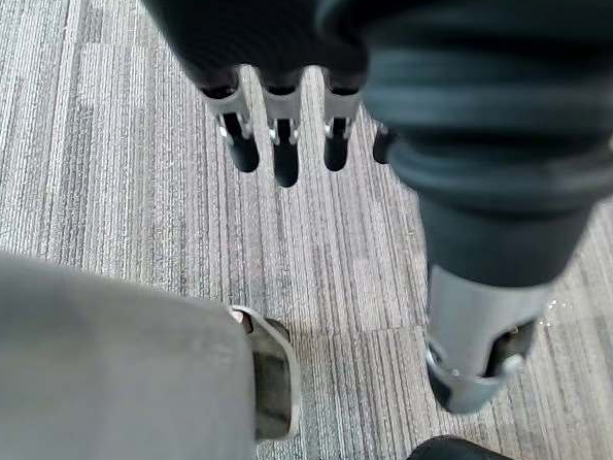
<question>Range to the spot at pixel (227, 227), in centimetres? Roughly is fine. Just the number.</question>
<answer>45</answer>
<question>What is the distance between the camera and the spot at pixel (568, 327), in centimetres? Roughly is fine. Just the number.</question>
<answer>54</answer>
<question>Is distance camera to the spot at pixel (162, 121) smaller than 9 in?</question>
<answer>nope</answer>
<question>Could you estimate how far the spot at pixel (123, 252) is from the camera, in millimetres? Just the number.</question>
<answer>412</answer>
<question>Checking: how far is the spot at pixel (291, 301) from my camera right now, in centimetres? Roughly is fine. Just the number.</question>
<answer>44</answer>
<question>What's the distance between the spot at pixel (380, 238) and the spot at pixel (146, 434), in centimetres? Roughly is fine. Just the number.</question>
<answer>45</answer>
